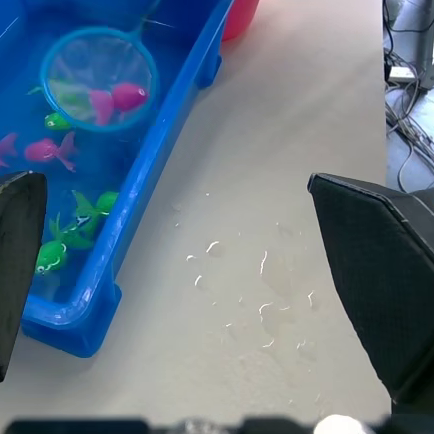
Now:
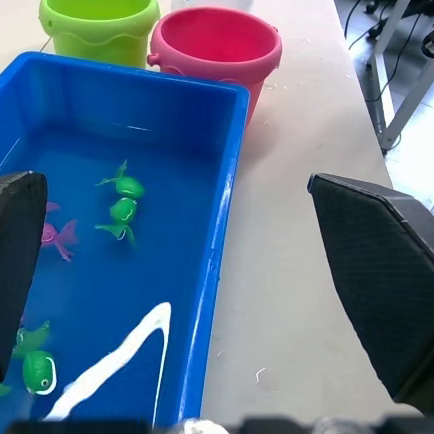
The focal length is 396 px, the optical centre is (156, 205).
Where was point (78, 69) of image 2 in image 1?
out of view
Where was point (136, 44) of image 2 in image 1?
out of view
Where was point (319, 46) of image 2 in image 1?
out of view
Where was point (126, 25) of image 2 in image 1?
out of view
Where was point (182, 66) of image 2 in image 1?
out of view
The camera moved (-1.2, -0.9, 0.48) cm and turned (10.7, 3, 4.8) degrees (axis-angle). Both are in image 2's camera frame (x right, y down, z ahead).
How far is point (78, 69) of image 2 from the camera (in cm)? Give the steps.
Match in image 1: out of view, so can't triangulate
Depth by eye ≈ 32.3 cm
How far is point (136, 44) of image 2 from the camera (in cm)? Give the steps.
Match in image 1: out of view, so can't triangulate
Depth by eye ≈ 36.2 cm
